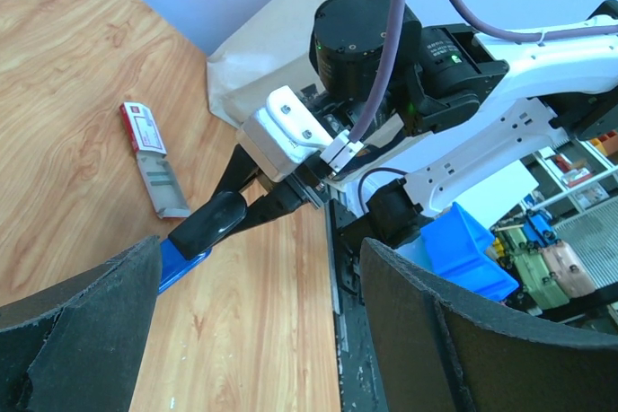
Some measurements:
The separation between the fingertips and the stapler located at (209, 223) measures 147 millimetres.
